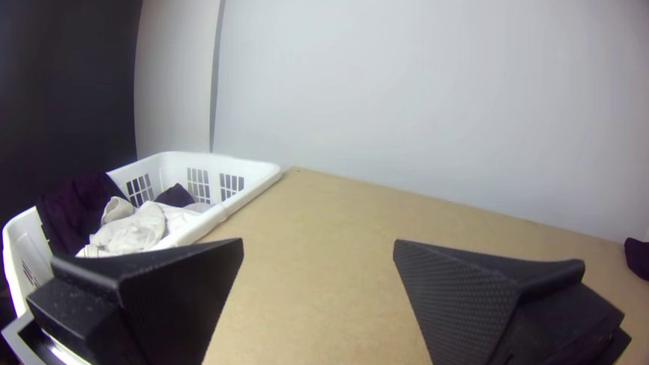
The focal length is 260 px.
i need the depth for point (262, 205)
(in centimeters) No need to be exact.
Its depth is about 42 centimeters.
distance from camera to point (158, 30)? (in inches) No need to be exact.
Approximately 30 inches.
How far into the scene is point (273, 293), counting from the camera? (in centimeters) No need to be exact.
Roughly 24 centimeters.
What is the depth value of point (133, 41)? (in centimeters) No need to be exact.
Maybe 80 centimeters.
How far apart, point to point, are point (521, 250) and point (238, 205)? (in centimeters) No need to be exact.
50 centimeters or so.
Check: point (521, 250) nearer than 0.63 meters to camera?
Yes
